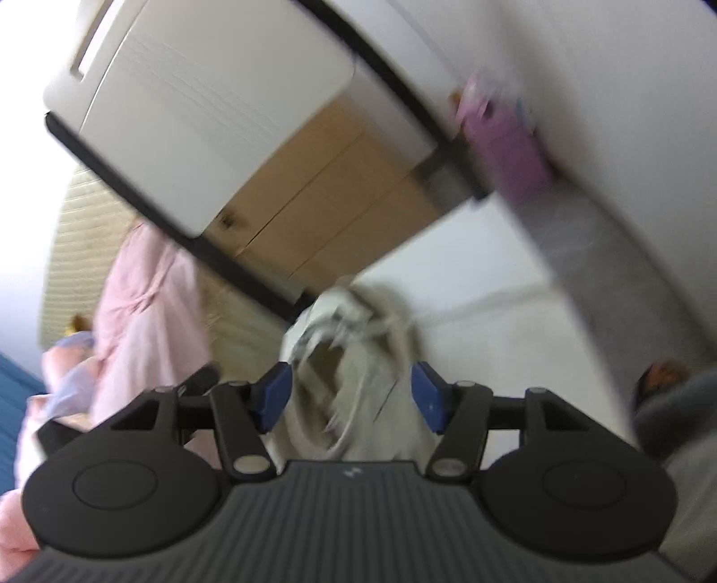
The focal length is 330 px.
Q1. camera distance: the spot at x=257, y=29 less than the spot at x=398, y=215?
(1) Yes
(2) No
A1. 1

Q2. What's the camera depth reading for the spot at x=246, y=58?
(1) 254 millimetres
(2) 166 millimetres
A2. 1

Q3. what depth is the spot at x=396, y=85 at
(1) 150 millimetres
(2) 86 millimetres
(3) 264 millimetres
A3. 3

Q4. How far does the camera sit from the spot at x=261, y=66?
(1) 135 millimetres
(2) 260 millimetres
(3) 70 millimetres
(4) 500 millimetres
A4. 2

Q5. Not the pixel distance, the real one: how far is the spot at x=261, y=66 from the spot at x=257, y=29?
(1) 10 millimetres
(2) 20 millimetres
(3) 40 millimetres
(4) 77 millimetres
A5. 3

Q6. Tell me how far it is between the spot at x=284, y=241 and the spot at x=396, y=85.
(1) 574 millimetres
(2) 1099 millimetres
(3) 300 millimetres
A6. 1

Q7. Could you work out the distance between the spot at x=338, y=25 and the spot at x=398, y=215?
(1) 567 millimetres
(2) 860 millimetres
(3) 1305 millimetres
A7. 1

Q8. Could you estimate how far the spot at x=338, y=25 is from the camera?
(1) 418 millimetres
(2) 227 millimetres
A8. 2

